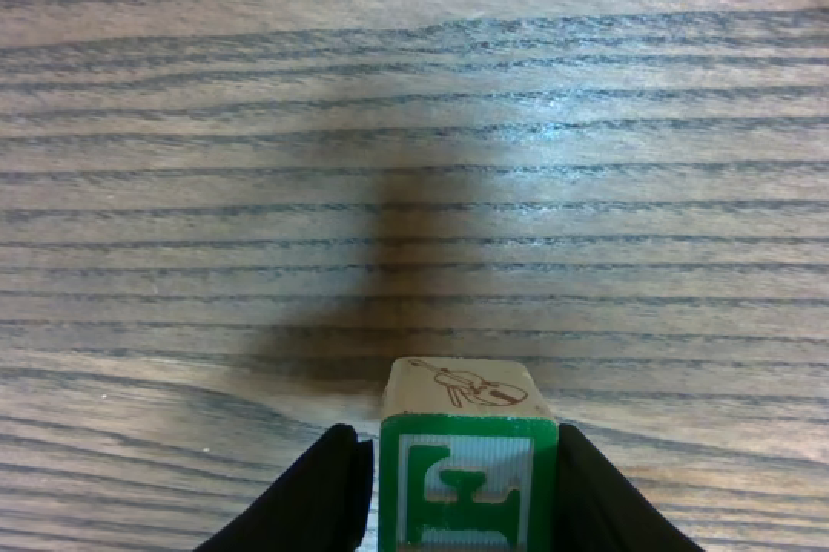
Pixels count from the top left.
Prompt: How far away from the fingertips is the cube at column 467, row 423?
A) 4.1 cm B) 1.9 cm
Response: B

